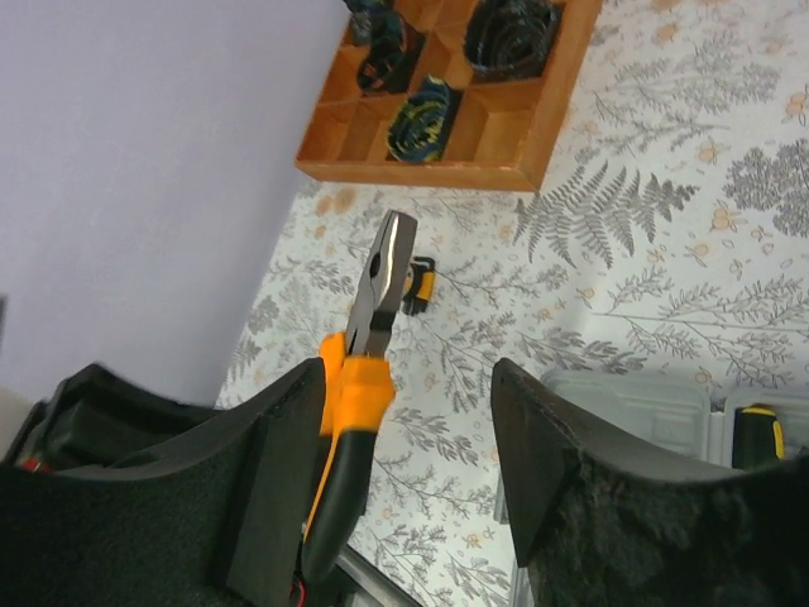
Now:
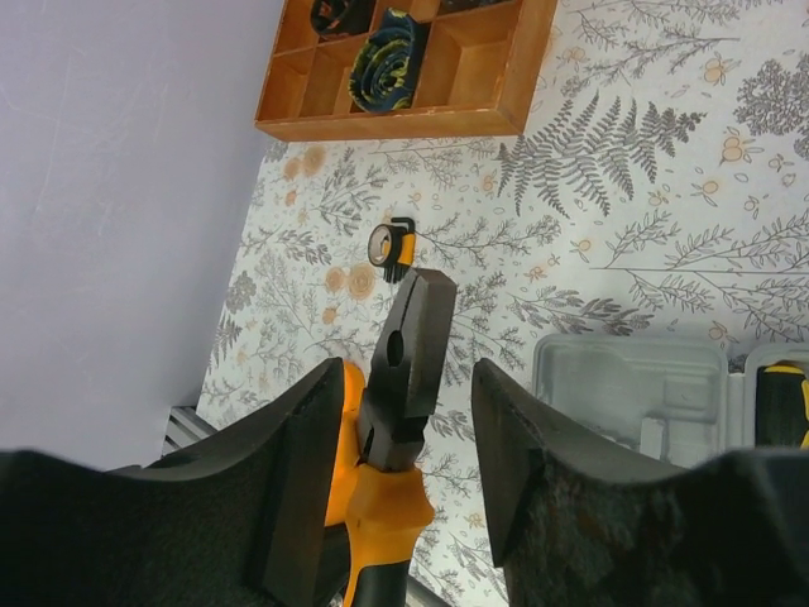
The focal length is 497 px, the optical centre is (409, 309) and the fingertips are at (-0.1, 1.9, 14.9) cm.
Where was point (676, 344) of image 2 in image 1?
[666, 384]
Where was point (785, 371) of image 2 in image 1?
[759, 412]
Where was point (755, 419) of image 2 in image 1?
[732, 453]
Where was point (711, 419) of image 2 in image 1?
[693, 452]
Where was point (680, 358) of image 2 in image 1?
[668, 397]
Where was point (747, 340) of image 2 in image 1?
[728, 385]
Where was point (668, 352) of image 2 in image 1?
[658, 391]
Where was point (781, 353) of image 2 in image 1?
[756, 397]
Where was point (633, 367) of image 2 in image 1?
[627, 403]
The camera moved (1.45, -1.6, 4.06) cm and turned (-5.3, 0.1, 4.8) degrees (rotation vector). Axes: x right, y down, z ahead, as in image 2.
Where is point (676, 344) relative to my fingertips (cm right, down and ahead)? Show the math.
Same point in image 1: (666, 384)
Lens distortion: small
Without the rotation = (666, 384) rotated by (5.3, -0.1, -4.8) degrees = (666, 316)
Parallax in y = 316 - 344 = -28 px
Pixels from centre = 316 - 309 = 7 px
Depth = (focal length · move down - pixels from centre · move ahead) / parallax = (497 · (-1.6) - 7 · 4.06) / (-28) = (-795.2 - 28.42) / (-28) = -823.62 / (-28) = 29.4 cm
Right of the camera ≈ 16.0 cm
Down from the camera ≈ 2.1 cm
Offset = (right, down, depth) - fingertips = (16.0, 2.1, 29.4) - (-0.1, 1.9, 14.9) = (16.1, 0.2, 14.5) cm
Is that point where the fingertips would close? no
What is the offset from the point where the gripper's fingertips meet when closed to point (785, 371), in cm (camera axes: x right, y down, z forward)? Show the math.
Same point in image 1: (759, 412)
Lens distortion: small
Without the rotation = (759, 412) rotated by (5.3, -0.1, -4.8) degrees = (759, 336)
Parallax in y = 336 - 371 = -35 px
Pixels from centre = 336 - 309 = 27 px
Depth = (focal length · move down - pixels from centre · move ahead) / parallax = (497 · (-1.6) - 27 · 4.06) / (-35) = (-795.2 - 109.62) / (-35) = -904.82 / (-35) = 25.9 cm
Right of the camera ≈ 19.9 cm
Down from the camera ≈ 3.3 cm
Offset = (right, down, depth) - fingertips = (19.9, 3.3, 25.9) - (-0.1, 1.9, 14.9) = (20.0, 1.4, 11.0) cm
Is that point where the fingertips would close? no
